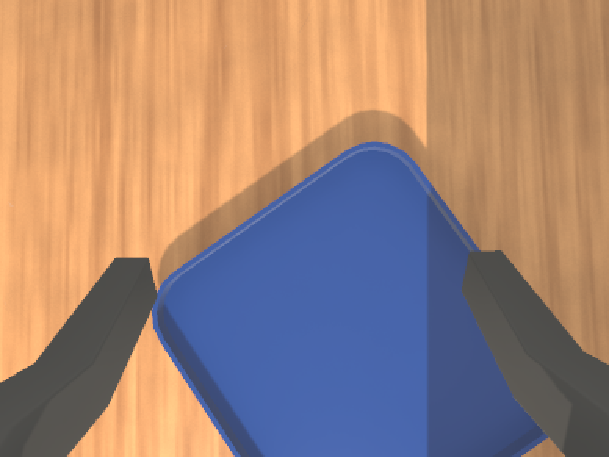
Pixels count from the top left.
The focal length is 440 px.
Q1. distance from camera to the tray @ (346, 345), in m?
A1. 0.215

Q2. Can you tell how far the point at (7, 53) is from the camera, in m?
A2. 0.234

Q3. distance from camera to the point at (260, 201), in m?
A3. 0.222

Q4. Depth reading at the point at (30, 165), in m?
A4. 0.232

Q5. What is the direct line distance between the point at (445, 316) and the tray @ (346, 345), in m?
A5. 0.050

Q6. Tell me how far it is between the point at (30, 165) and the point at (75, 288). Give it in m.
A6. 0.070

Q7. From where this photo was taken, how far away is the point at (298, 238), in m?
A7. 0.217

